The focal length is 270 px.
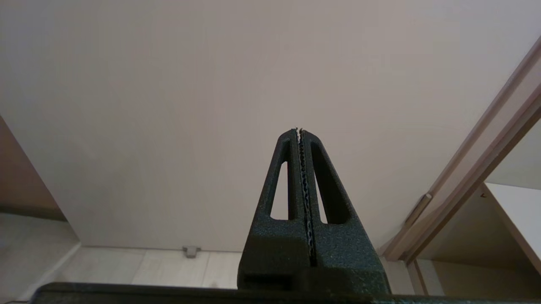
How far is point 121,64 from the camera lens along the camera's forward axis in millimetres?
472

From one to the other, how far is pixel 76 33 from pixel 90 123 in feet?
0.61

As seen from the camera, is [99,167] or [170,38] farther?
[99,167]

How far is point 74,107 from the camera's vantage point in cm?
52.7

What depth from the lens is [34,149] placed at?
1.961 ft

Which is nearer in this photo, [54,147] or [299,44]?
[299,44]

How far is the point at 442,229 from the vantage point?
69.5 cm

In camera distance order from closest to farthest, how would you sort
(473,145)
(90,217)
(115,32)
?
(115,32) < (473,145) < (90,217)

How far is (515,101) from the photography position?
48.7 centimetres

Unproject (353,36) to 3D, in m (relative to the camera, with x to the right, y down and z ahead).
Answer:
(0.132, -0.187, 0.435)

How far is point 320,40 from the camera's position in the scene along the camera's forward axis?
44.4 centimetres

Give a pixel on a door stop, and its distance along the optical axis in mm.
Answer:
(191, 251), 848 mm

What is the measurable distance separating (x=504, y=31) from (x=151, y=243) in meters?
0.97

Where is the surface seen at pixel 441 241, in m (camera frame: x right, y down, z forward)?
(0.459, 0.239, 0.726)

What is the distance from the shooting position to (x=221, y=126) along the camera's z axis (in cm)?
56.0

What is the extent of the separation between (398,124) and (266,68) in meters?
0.28

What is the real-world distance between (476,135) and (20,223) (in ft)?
4.32

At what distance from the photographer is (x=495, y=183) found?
1.929 feet
